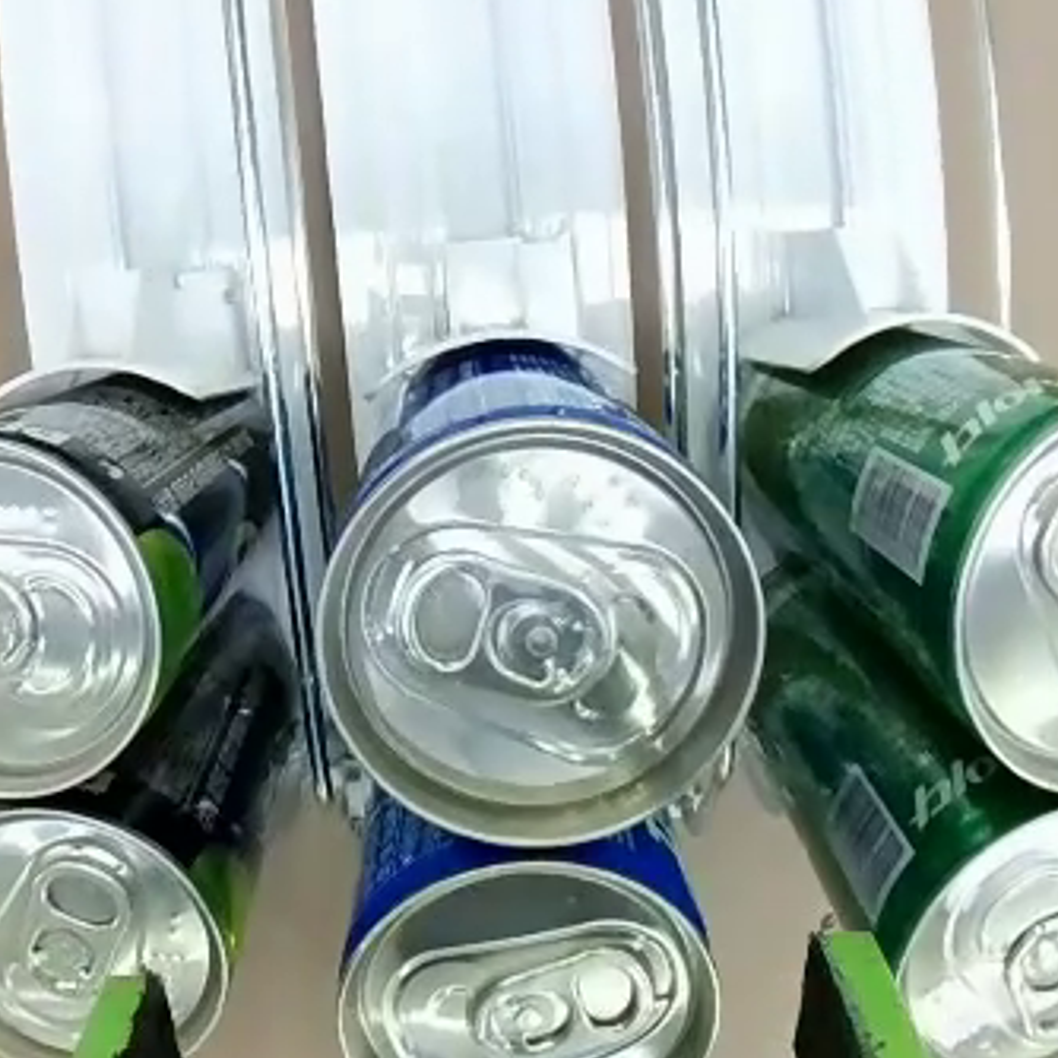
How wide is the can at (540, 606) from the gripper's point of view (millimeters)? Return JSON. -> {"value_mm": 51}
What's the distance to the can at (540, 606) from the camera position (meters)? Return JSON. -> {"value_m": 0.129}
